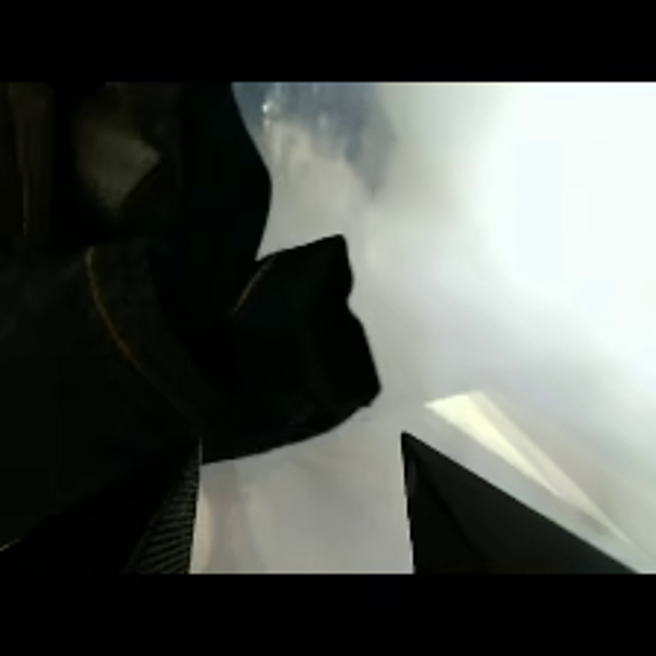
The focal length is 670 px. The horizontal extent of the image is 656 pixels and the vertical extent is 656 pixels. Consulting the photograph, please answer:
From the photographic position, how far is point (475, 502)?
128mm

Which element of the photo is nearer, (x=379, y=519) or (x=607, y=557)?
(x=607, y=557)

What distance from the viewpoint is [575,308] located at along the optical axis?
14.0 centimetres

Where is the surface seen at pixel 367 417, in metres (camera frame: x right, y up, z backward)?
(0.023, -0.014, -0.183)

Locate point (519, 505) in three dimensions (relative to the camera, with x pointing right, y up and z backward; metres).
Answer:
(0.044, -0.026, -0.126)

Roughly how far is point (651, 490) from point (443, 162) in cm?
8.4

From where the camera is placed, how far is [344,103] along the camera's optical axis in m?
0.17

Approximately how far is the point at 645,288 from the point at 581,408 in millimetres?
28

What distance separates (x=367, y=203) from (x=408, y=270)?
22 millimetres

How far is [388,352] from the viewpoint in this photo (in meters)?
0.17

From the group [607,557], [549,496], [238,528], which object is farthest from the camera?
[238,528]

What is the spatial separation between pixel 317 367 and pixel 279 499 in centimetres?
5.4

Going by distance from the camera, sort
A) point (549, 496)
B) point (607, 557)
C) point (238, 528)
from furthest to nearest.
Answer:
point (238, 528) → point (549, 496) → point (607, 557)

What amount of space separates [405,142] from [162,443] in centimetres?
10.2

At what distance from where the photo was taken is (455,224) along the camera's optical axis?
15.7 cm

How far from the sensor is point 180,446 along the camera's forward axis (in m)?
0.16

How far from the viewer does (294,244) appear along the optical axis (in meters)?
0.19

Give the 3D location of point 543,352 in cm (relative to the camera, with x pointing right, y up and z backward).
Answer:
(5.6, 0.3, -14.6)

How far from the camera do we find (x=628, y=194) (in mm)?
131

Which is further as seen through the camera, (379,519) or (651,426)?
(379,519)

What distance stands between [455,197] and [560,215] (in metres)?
0.03

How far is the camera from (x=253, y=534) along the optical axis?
224 millimetres
